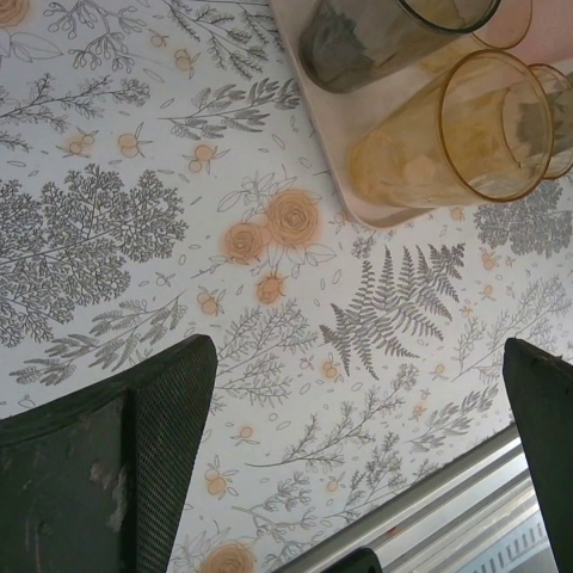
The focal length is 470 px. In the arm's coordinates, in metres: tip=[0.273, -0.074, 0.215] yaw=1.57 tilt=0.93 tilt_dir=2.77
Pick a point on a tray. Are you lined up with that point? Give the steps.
Tray: at (343, 116)
Where the gripper would land if lowered vertically: (234, 307)
Error right in the picture ≈ 0.084 m
Error up in the picture ≈ 0.146 m
Picture right, in the arm's axes = (cos(yaw), sin(yaw)) = (cos(1.57), sin(1.57)) = (0.001, 1.000)
Picture up, in the arm's axes = (-sin(yaw), cos(yaw)) = (-1.000, 0.001)
Move = error right × picture right + error up × picture up = 0.084 × (0.001, 1.000) + 0.146 × (-1.000, 0.001) = (-0.146, 0.084) m
Target = tip + move = (0.273, -0.074) + (-0.146, 0.084) = (0.127, 0.010) m
Length of the move = √((-0.146)² + 0.084²) = 0.168 m
Lined up (within 0.02 m)? 0.168 ≥ 0.02, so no
